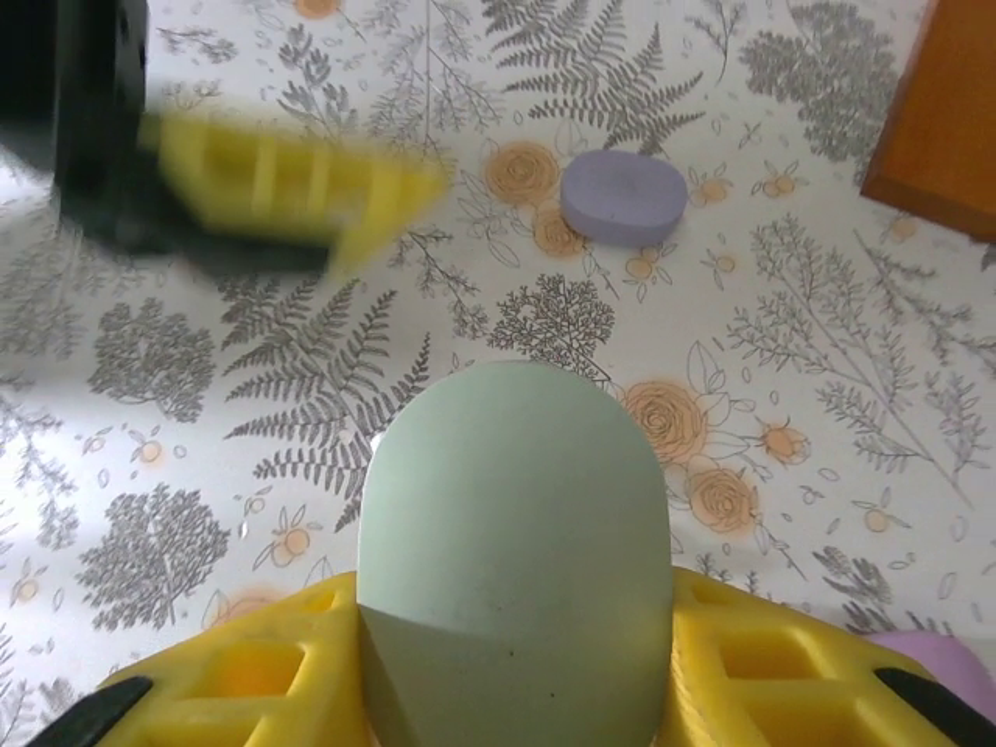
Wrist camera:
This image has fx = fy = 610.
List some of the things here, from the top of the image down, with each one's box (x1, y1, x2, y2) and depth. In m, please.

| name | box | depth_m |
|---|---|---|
| brown wooden box | [862, 0, 996, 241] | 0.296 |
| purple oval soap | [560, 149, 688, 247] | 0.282 |
| pink plastic object | [868, 632, 996, 724] | 0.214 |

